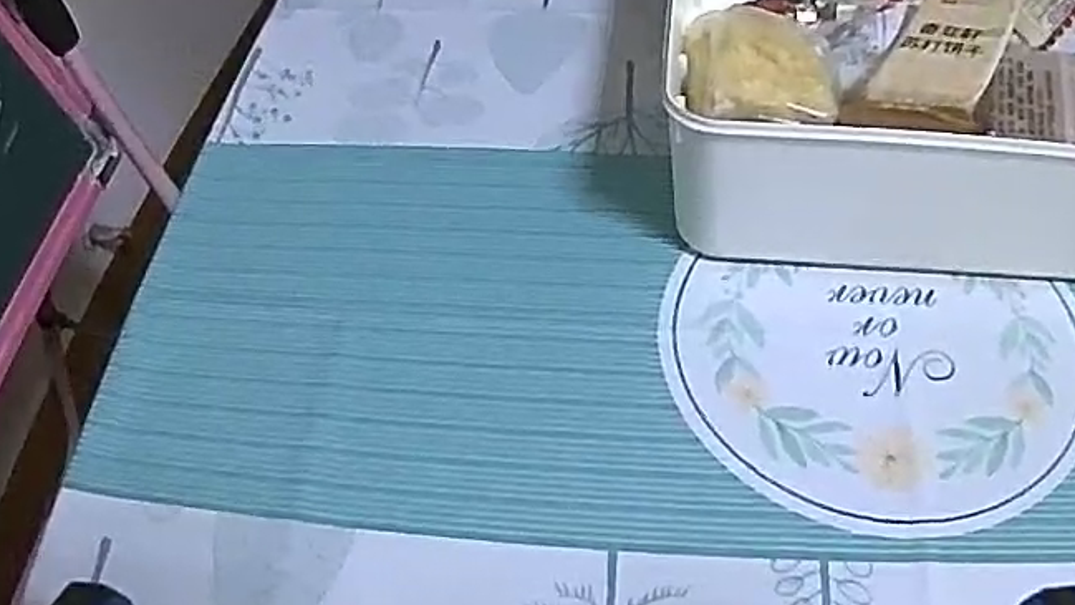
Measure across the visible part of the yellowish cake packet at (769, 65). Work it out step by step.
Actual span ≈ 7.1 cm
Edge pixels: (683, 65), (827, 65)
Span in the image = 827 − 683 = 144 px
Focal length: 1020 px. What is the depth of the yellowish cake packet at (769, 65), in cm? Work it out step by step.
Distance from the camera = focal length × actual span ÷ span in the image = 1020 × 7.1 ÷ 144 = 50.3 cm
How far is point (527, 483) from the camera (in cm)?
39.6
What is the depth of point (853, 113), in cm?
46.5
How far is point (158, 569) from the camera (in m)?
0.374
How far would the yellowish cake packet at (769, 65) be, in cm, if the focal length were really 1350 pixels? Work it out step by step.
Distance from the camera = focal length × actual span ÷ span in the image = 1350 × 7.1 ÷ 144 = 66.6 cm
